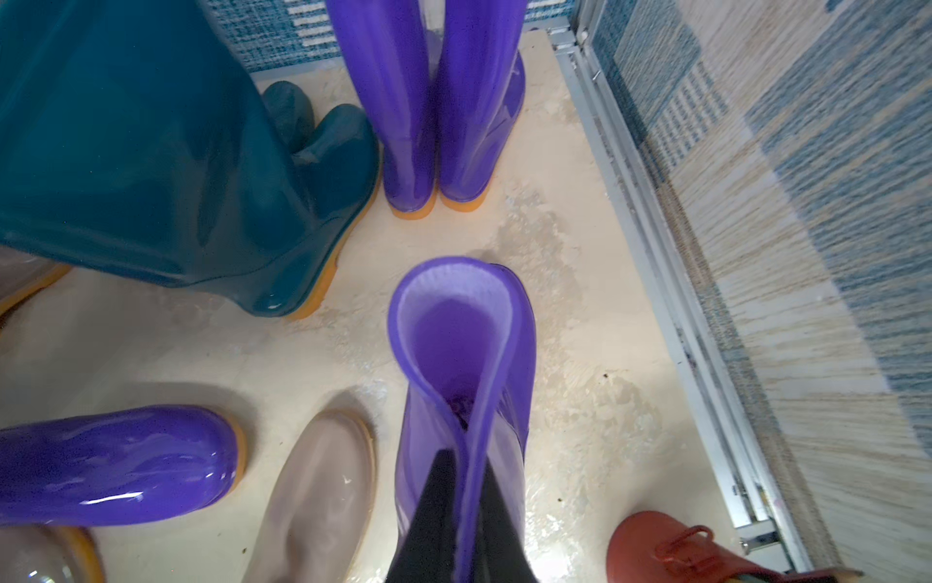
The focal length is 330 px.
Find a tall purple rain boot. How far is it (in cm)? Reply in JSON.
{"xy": [376, 27], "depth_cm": 16.0}
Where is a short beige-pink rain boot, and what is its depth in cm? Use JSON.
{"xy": [315, 521], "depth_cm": 27.9}
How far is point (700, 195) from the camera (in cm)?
38.1
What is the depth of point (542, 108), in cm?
43.9
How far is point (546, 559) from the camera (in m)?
0.299
